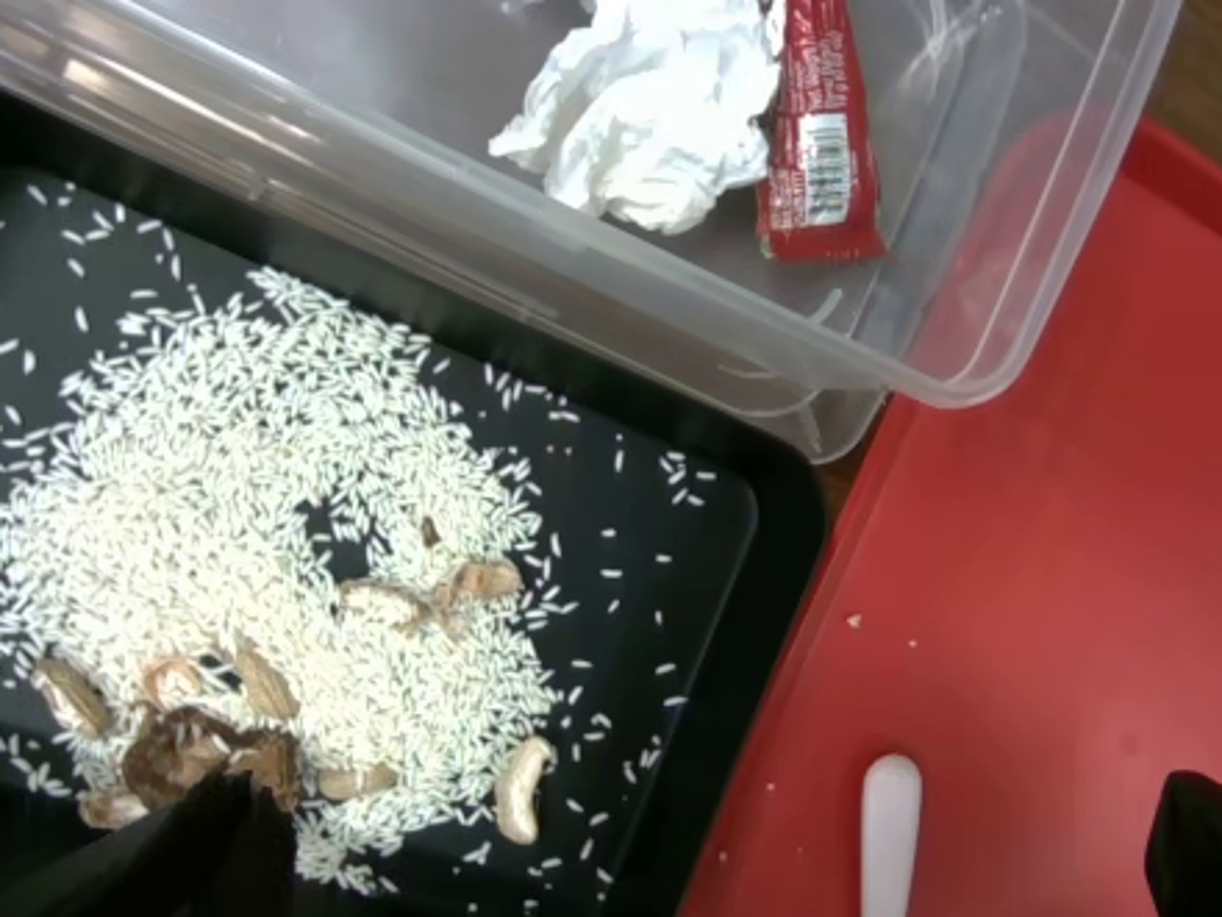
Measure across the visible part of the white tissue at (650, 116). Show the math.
Real size ≈ 6.9 cm
Endpoints: (515, 116), (756, 116)
Size in pixels = 756 - 515 = 241 px
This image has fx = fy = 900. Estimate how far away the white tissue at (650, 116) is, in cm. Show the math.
Depth = focal length · real size / size in pixels = 900 · 6.9 / 241 = 25.8 cm
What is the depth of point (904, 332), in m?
0.31
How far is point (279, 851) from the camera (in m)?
0.10
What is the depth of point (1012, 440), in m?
0.33
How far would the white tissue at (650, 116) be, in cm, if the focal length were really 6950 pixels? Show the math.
Depth = focal length · real size / size in pixels = 6950 · 6.9 / 241 = 199.0 cm
